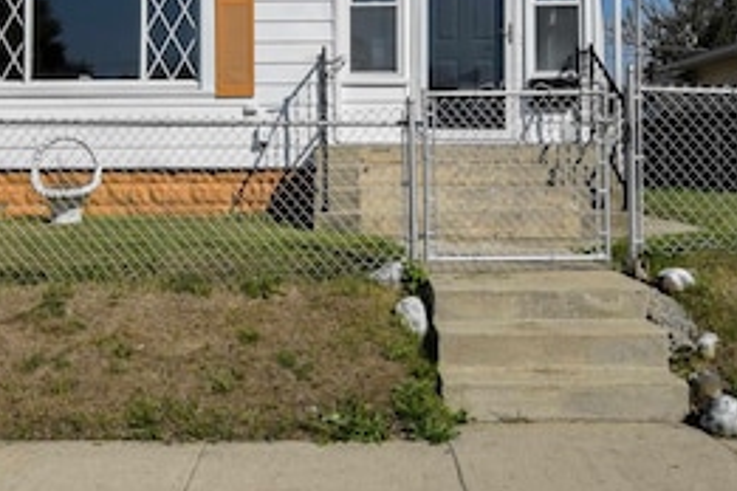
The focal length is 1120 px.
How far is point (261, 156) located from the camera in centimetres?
1061

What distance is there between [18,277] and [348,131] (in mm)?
4257

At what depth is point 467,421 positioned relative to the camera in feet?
19.7

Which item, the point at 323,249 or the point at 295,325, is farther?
the point at 323,249

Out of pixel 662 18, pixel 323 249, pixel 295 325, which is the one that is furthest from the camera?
pixel 662 18

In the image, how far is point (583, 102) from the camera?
1032 centimetres

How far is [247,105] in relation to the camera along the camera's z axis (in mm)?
10559

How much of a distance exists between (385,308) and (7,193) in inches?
202

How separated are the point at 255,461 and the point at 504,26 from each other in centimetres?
660

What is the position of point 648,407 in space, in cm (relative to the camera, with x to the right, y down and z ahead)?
(145, 83, 612)

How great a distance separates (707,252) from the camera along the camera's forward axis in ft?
25.5

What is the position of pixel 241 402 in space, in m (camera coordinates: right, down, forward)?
(-0.68, 0.81, 5.99)

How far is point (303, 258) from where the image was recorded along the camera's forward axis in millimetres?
7715

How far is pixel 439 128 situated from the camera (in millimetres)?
11050

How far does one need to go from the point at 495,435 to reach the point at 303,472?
1091 millimetres

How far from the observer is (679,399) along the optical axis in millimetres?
6145

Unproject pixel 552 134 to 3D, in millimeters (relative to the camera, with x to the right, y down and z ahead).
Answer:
(1723, -1071, 10682)

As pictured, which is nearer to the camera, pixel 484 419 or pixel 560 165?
pixel 484 419

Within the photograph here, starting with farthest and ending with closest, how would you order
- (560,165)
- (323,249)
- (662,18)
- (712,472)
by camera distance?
1. (662,18)
2. (560,165)
3. (323,249)
4. (712,472)

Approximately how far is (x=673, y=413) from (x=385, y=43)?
18.6 feet

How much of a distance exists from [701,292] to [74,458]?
12.9ft

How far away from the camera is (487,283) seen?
272 inches

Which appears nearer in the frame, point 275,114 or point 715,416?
point 715,416
